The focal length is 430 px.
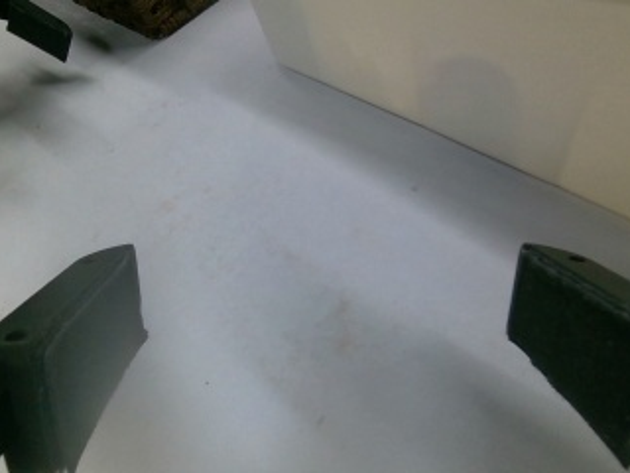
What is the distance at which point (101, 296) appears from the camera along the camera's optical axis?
0.244 ft

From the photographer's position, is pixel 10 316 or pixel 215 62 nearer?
pixel 10 316

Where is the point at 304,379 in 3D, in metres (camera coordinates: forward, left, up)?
(0.135, 0.004, -0.045)

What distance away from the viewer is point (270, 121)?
0.687ft

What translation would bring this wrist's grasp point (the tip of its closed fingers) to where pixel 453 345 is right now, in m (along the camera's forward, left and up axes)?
(0.019, -0.040, -0.027)

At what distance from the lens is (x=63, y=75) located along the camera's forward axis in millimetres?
289

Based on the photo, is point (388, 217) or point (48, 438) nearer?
point (48, 438)

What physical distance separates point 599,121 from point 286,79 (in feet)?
0.487

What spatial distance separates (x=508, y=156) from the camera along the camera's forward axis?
0.516ft

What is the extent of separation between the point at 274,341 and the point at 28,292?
11.8 cm

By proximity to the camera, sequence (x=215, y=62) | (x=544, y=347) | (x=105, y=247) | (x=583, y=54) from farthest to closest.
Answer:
(x=215, y=62)
(x=105, y=247)
(x=583, y=54)
(x=544, y=347)

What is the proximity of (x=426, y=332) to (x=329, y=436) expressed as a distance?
4.3 cm

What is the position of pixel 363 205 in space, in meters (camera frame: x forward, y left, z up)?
(0.168, -0.018, 0.012)

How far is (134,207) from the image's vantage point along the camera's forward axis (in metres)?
0.196

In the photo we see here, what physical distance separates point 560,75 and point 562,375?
0.267ft

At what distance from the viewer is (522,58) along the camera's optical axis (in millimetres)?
124

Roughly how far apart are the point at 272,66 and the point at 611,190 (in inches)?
6.74

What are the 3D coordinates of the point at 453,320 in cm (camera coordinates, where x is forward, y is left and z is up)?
(13.6, -4.3, -2.6)

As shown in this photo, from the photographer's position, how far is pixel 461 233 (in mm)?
152

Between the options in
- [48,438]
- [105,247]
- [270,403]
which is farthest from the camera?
[105,247]

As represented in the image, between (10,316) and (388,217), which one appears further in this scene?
(388,217)

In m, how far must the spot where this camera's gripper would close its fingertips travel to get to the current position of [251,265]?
0.058

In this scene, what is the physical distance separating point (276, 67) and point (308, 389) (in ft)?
0.568

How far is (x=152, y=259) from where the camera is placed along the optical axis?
0.176 metres

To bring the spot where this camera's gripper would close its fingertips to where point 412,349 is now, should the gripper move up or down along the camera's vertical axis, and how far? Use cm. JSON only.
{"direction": "down", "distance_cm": 2.8}

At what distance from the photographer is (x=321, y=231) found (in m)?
0.165

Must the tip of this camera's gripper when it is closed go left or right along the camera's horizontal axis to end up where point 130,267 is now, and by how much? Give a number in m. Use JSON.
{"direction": "left", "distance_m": 0.040}
